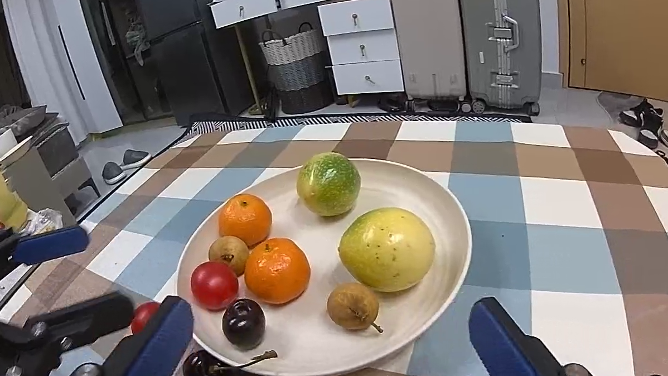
Tell me which is smaller in real life, the green-yellow fruit near (387,247) or the small brown fruit near (353,305). The small brown fruit.
To get the green-yellow fruit near (387,247) to the dark cherry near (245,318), which way does it have to go in the frame: down or up? Down.
The small brown fruit near (353,305) stays where it is. Does the dark cherry need to be moved left or right to reach it? Right.
State whether the dark cherry lies to the right or left of the green-yellow fruit near (387,247) as seen in the image. Left.
